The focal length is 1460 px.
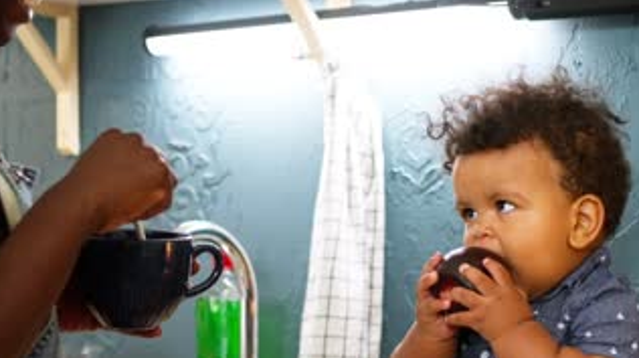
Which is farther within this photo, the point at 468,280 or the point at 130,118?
the point at 130,118

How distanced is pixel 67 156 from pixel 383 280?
633 mm

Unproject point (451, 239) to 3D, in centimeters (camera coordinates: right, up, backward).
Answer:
(17, -8, -190)

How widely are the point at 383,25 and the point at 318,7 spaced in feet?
0.38

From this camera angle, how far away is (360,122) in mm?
1910

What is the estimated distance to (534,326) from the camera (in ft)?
4.44

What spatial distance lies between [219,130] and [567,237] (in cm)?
81

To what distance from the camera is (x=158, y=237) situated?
1.30 metres

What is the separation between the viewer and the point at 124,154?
3.50 feet

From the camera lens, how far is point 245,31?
6.72 ft

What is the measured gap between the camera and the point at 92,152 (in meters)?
1.07

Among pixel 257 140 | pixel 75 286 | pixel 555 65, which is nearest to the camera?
pixel 75 286

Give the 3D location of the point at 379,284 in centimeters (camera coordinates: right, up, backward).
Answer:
(8, -14, -190)

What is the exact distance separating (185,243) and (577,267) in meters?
0.42

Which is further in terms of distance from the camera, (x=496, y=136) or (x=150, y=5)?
(x=150, y=5)

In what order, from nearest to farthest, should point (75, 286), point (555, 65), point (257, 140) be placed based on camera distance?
point (75, 286) → point (555, 65) → point (257, 140)

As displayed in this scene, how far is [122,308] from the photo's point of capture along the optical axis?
4.10 feet

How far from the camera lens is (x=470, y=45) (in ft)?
6.12

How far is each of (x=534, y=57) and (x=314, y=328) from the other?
449 mm

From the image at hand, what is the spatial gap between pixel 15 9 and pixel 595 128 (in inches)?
24.3

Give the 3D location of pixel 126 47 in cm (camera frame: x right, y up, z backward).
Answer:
(-29, 20, -224)

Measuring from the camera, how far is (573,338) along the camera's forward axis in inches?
55.5

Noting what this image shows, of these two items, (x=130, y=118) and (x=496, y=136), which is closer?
(x=496, y=136)
